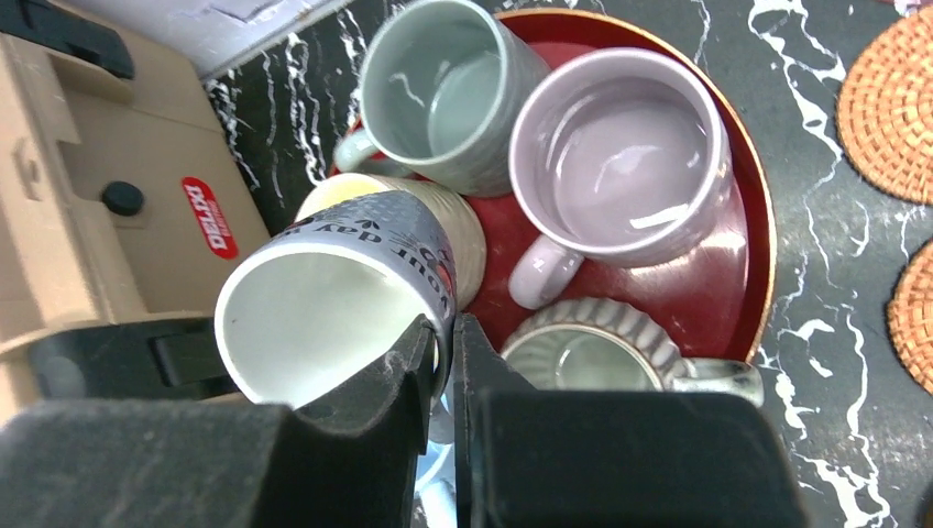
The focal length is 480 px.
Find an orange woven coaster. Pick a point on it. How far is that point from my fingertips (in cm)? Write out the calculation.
Where the fingertips would meet: pixel (442, 325), depth ~ 14.9 cm
Orange woven coaster: pixel (886, 96), depth ~ 22.9 cm
Ahead = object depth - fingertip depth = 22.9 - 14.9 = 8.0 cm
Right of the fingertips ~ 21.1 cm
Down from the fingertips ~ -10.1 cm
Straight-line distance = sqrt(ahead**2 + right**2 + down**2) = sqrt(8.0**2 + 21.1**2 + (-10.1)**2) = 24.7 cm
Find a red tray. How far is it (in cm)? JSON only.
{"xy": [704, 292], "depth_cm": 26.7}
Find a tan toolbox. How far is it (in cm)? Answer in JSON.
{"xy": [101, 268], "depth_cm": 24.9}
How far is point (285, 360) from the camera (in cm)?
15.6
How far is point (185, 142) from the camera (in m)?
0.395
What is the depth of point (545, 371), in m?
0.244
